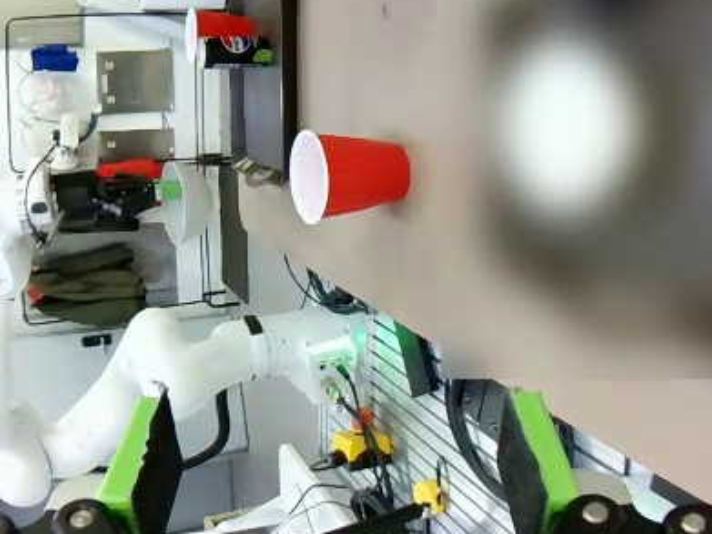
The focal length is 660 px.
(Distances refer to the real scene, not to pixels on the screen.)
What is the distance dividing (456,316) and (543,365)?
0.435 ft

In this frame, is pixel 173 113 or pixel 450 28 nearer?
pixel 450 28

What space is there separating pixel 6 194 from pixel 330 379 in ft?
2.08

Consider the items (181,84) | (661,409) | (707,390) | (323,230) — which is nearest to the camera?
(707,390)

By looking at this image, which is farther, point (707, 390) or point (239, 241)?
point (239, 241)

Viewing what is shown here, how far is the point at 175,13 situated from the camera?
417.5cm

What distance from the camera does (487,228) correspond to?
23.09 inches

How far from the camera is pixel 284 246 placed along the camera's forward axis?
1.09 metres

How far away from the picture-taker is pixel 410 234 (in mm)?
719

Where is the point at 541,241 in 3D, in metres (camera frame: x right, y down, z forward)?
(0.150, -0.020, 0.521)

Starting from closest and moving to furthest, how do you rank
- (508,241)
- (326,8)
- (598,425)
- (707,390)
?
(707,390) → (598,425) → (508,241) → (326,8)

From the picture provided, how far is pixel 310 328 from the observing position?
1169 millimetres

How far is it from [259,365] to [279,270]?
10.043ft

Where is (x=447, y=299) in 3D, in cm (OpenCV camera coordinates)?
(9.2, 3.3, 66.5)

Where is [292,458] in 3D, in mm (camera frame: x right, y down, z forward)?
(-141, 430, 1440)

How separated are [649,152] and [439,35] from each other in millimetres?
280

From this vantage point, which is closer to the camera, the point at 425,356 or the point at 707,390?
the point at 707,390

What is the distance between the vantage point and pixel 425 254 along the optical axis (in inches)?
27.28

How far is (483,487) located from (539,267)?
0.48 metres

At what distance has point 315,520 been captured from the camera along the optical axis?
1270 mm

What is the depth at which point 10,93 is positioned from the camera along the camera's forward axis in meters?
3.92

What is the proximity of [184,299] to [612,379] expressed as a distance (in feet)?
14.85

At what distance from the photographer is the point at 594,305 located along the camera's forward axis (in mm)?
477
